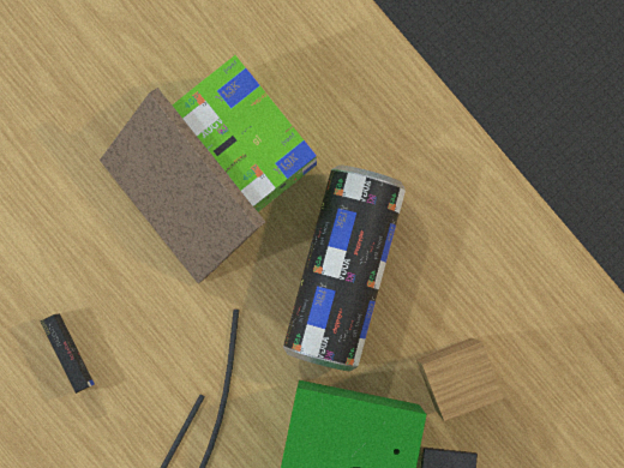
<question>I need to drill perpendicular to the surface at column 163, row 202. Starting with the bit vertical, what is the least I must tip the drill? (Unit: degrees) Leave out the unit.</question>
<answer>53</answer>
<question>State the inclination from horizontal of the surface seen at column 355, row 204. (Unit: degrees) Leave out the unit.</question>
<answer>9</answer>
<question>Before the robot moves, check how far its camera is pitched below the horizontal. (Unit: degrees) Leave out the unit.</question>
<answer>88</answer>
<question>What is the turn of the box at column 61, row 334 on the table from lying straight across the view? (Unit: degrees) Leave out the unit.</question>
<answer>63</answer>
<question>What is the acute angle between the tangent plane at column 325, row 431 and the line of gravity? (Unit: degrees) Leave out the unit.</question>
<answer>90</answer>
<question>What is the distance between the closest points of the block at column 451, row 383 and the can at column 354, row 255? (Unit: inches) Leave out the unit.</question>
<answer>1.5</answer>
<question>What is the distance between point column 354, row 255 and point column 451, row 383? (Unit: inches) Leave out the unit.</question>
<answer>4.2</answer>
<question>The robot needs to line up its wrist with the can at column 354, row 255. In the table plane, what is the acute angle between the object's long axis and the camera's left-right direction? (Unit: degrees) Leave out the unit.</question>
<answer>75</answer>
